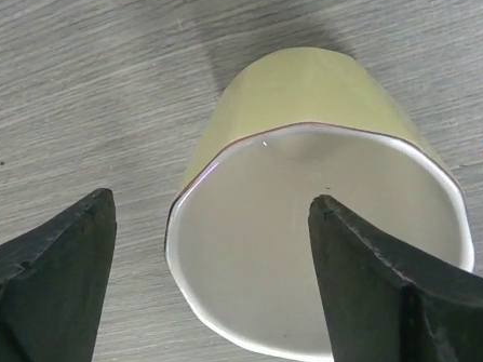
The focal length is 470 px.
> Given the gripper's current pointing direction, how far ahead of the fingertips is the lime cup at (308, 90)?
1.9 cm
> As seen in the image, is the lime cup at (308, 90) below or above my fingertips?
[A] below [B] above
[B]
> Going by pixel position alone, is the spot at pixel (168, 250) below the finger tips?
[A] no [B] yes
[B]
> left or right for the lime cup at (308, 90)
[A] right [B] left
[A]
